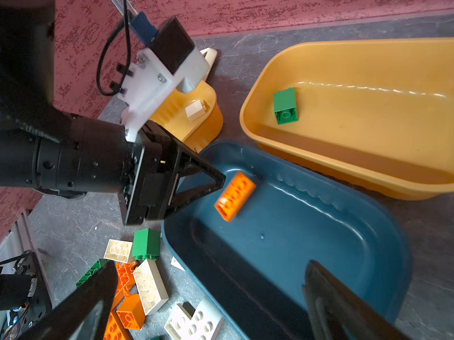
If you stood facing the lens, would the orange brick at column 239, row 189 be on your right compared to the white block at column 152, row 293? Answer: no
If the white block at column 152, row 293 and the green brick at column 285, row 104 traded places, would the green brick at column 285, row 104 then be on the right or left of the white block at column 152, row 293 in the photo? Answer: left
